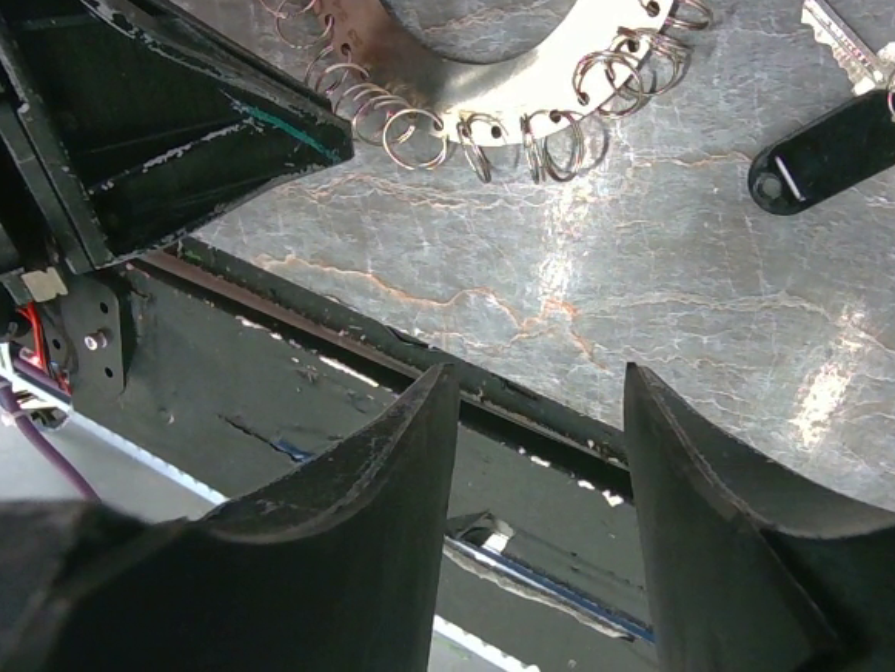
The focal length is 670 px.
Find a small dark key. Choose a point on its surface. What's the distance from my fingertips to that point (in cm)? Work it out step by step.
Where the fingertips would meet: at (539, 382), depth ~ 14.9 cm
Small dark key: at (857, 141), depth ~ 18.7 cm
Forward = object depth - fingertip depth = 18.7 - 14.9 = 3.8 cm
Right of the fingertips ~ 8.9 cm
Down from the fingertips ~ -6.4 cm
Straight-line distance = sqrt(forward**2 + right**2 + down**2) = sqrt(3.8**2 + 8.9**2 + (-6.4)**2) = 11.6 cm
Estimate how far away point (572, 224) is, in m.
0.234
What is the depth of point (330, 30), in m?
0.242
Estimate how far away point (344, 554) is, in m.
0.066
